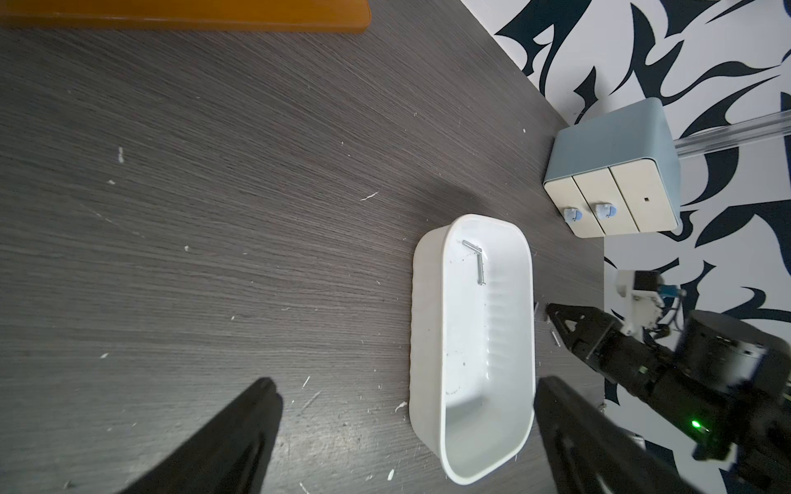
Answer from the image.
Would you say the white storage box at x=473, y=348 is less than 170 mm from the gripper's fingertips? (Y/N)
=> N
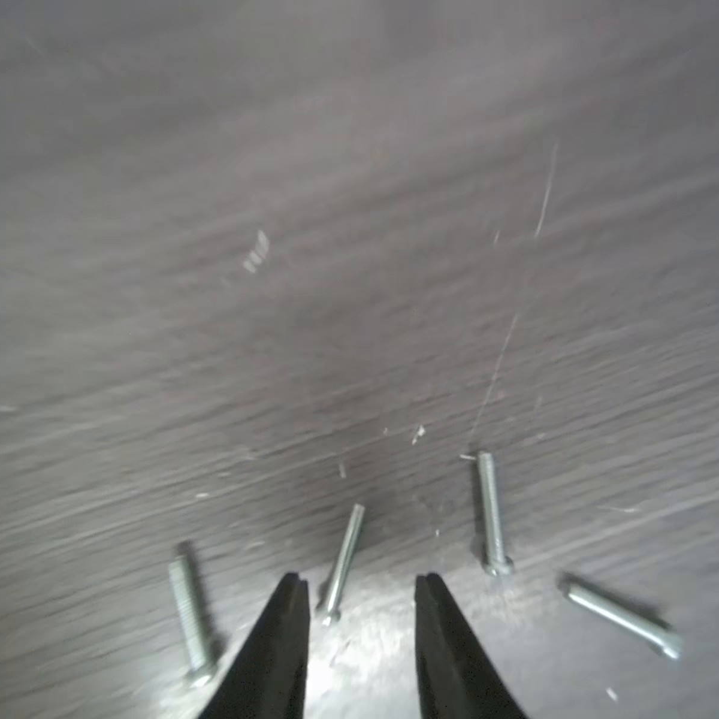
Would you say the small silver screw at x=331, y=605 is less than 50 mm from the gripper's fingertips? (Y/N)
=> Y
